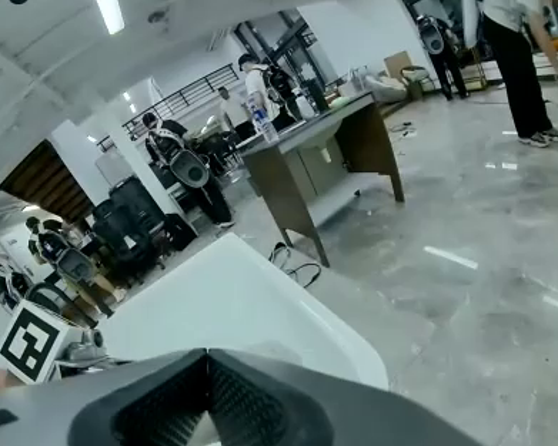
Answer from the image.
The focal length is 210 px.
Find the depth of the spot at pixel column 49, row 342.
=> 0.1 m
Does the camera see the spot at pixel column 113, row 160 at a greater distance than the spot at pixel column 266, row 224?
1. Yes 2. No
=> 1
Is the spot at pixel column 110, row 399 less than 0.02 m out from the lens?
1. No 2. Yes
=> 1
